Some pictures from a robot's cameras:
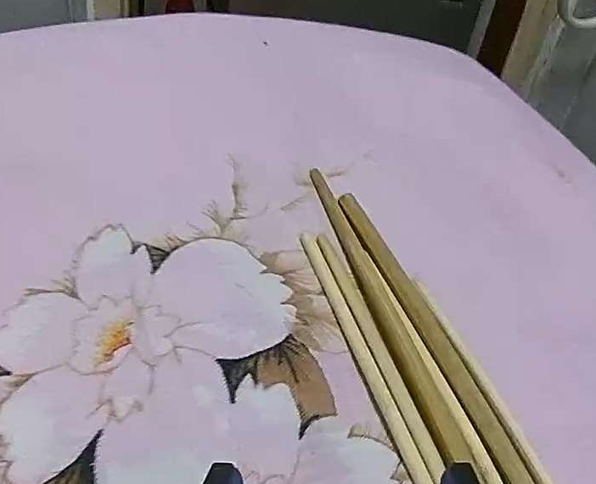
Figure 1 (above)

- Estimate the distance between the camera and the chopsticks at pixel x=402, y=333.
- The depth is 6.5 inches.
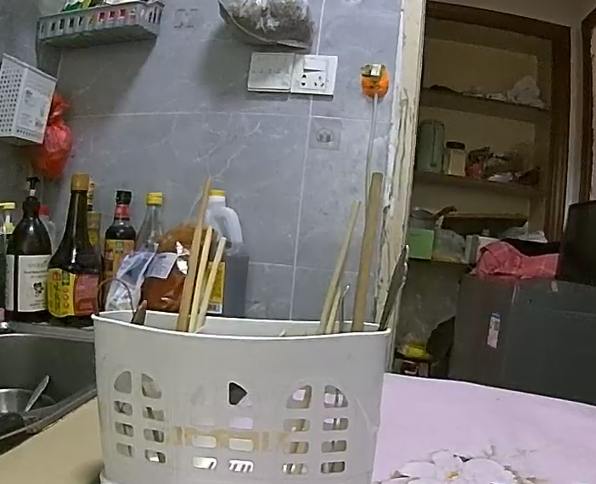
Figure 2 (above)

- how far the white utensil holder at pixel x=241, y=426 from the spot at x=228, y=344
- It's about 1.9 inches.
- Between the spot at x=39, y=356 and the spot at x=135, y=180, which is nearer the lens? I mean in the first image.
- Closer: the spot at x=39, y=356
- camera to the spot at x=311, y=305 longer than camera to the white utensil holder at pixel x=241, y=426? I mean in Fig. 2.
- Yes.
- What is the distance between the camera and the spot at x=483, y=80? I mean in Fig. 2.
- Looks like 89.2 inches.
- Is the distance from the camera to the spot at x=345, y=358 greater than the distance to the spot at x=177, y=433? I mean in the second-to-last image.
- Yes.
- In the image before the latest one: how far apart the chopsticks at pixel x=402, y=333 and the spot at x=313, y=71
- Roughly 7.7 inches in a straight line.
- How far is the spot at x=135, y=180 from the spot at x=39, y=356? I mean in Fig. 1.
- My estimate is 3.5 inches.
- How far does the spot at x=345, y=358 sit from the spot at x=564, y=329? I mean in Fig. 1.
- Just about 3.5 inches.
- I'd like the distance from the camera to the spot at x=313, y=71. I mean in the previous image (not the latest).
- It's 12.1 inches away.
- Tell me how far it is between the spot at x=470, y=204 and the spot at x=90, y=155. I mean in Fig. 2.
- approx 66.5 inches
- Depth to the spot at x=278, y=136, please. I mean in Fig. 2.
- 40.0 inches or so.
